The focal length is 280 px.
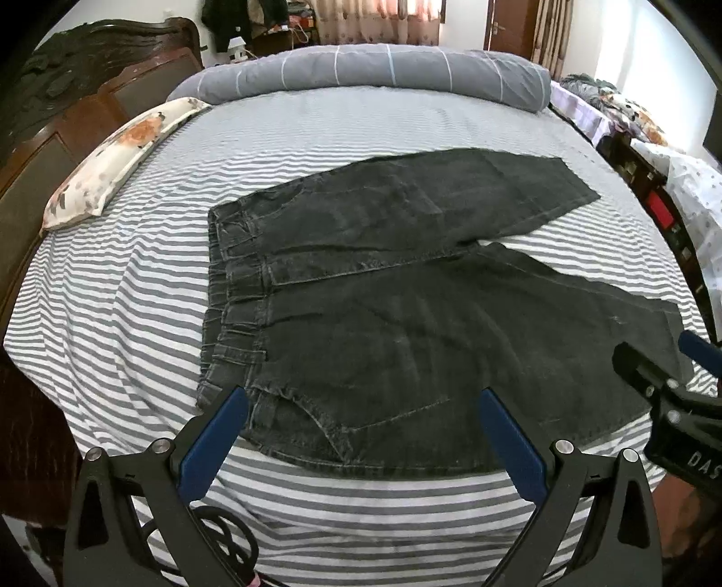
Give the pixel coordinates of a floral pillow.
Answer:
[114,166]

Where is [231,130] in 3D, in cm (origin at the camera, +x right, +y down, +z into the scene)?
(-34.0, -45.7, 56.3)

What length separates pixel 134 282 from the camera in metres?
0.307

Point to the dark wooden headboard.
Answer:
(44, 113)

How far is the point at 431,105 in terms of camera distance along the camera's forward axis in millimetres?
626

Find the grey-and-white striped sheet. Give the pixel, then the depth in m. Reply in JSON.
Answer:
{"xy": [135, 316], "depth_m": 0.282}

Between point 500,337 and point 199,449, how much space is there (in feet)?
0.912

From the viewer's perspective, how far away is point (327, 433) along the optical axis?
0.736ft

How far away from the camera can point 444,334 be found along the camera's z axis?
0.267m

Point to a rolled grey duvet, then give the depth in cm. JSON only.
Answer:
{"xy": [361, 71], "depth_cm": 69.3}

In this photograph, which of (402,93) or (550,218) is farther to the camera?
(402,93)

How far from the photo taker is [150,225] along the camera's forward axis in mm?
375

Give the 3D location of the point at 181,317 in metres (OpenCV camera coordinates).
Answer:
(-0.217, 0.014, 0.284)

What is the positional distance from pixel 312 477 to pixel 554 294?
0.342 meters

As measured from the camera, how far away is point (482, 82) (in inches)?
26.33

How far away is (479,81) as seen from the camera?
66.7cm

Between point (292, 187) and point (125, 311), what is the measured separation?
31.1 cm

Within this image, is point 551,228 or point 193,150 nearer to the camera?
point 551,228

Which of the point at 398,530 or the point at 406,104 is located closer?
the point at 398,530

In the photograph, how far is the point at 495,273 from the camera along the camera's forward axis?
0.990 feet

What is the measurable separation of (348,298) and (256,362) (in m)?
0.115
